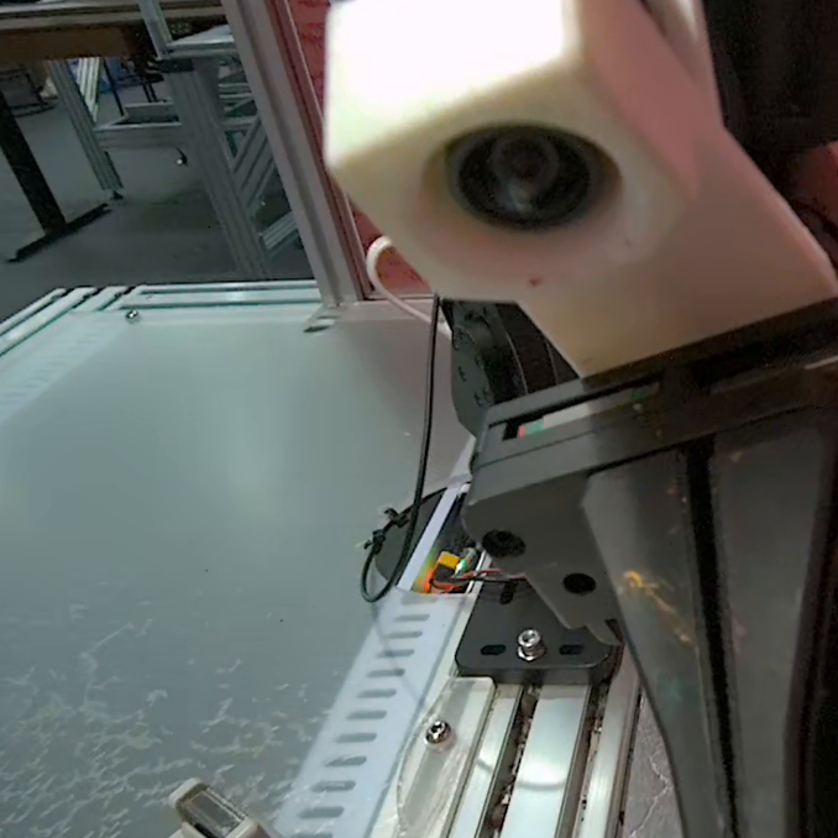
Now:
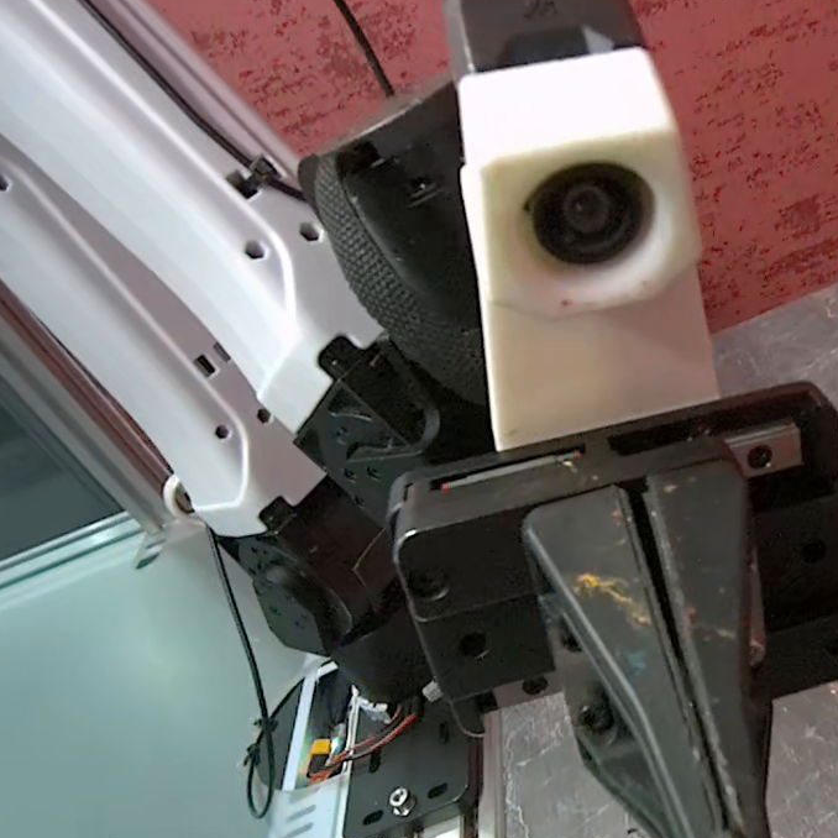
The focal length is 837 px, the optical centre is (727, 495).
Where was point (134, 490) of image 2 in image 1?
[328, 257]
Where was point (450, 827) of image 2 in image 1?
[574, 694]
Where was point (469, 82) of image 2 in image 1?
moved
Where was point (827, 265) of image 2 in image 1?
out of view
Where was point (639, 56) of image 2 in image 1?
moved
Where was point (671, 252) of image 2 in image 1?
moved
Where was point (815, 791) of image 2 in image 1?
out of view
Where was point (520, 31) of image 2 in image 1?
moved
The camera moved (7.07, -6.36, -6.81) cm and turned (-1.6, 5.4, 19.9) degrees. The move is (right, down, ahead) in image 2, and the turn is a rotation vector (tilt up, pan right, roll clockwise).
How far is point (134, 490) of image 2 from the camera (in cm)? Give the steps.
In image 1: (328, 257)
Lens distortion: small, but non-square pixels can throw off triangulation
Depth by eye ≈ 69.0 cm
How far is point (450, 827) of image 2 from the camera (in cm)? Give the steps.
In image 1: (574, 694)
Lens distortion: small, but non-square pixels can throw off triangulation
Depth by eye ≈ 42.0 cm
